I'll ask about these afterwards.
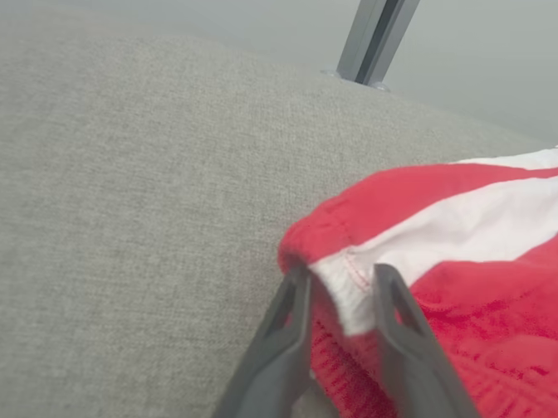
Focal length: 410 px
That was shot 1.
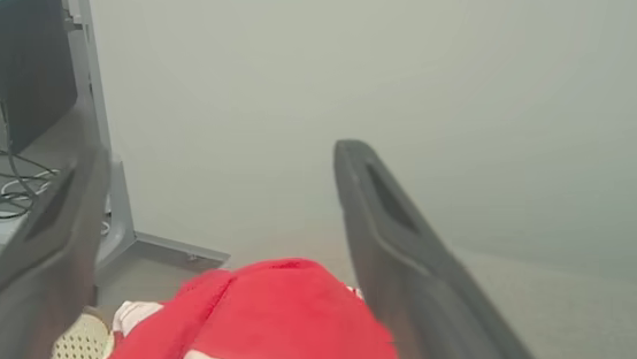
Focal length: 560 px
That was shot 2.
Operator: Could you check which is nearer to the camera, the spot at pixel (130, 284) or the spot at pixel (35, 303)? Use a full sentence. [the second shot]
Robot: Of the spot at pixel (130, 284) and the spot at pixel (35, 303), the lower depth value goes to the spot at pixel (35, 303).
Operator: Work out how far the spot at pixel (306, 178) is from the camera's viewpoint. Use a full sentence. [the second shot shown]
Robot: The image puts the spot at pixel (306, 178) at a depth of 0.899 m.
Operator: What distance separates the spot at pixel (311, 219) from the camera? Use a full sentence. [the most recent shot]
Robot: In camera coordinates, the spot at pixel (311, 219) has a depth of 0.930 m.
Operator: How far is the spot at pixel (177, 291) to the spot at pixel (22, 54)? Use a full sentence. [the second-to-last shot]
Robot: The straight-line distance between the spot at pixel (177, 291) and the spot at pixel (22, 54) is 0.145 m.
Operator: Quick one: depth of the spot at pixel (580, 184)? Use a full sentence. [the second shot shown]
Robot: The camera's distance to the spot at pixel (580, 184) comes out to 0.775 m.
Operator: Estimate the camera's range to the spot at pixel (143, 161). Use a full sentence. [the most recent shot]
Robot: The spot at pixel (143, 161) has a depth from the camera of 0.984 m.
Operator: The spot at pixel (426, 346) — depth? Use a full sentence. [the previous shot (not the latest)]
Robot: The image puts the spot at pixel (426, 346) at a depth of 0.072 m.
